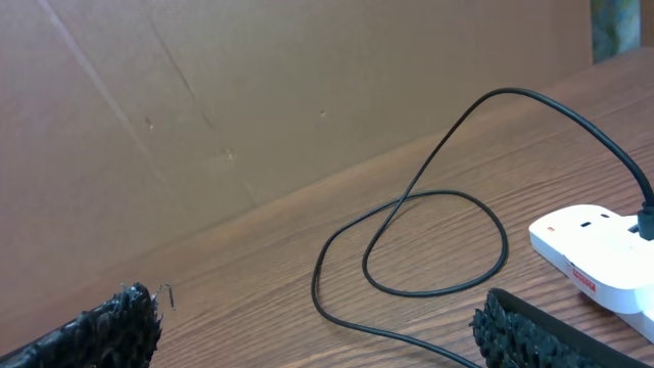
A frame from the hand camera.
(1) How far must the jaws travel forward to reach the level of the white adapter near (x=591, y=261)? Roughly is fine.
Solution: about 11 centimetres
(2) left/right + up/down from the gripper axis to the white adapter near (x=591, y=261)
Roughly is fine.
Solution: right by 18 centimetres / down by 7 centimetres
